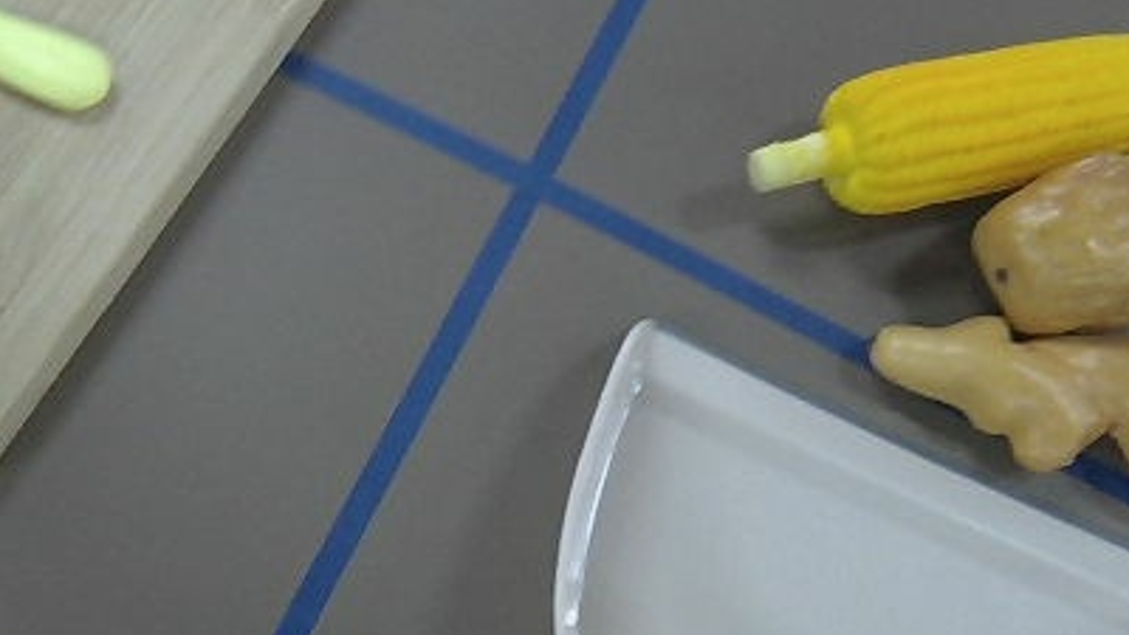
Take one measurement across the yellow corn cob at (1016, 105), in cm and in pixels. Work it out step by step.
True size ≈ 4.5 cm
Opposite edges: (1005, 50), (1031, 180)
Apparent size = √((1031 - 1005)² + (180 - 50)²) = 133 px
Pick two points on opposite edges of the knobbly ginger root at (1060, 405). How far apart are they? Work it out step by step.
True size ≈ 4.7 cm
Opposite edges: (1044, 470), (1079, 336)
Apparent size = √((1079 - 1044)² + (470 - 336)²) = 138 px
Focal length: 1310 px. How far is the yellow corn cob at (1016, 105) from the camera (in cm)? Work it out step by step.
Depth = focal length · true size / apparent size = 1310 · 4.5 / 133 = 44.3 cm
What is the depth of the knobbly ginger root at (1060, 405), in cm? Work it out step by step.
Depth = focal length · true size / apparent size = 1310 · 4.7 / 138 = 44.6 cm
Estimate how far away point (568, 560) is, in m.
0.427
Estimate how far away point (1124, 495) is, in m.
0.467
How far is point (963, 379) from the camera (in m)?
0.443
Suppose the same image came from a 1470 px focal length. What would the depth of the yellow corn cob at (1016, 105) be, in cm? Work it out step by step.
Depth = focal length · true size / apparent size = 1470 · 4.5 / 133 = 49.7 cm
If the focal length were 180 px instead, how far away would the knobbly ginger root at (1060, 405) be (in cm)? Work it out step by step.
Depth = focal length · true size / apparent size = 180 · 4.7 / 138 = 6.1 cm
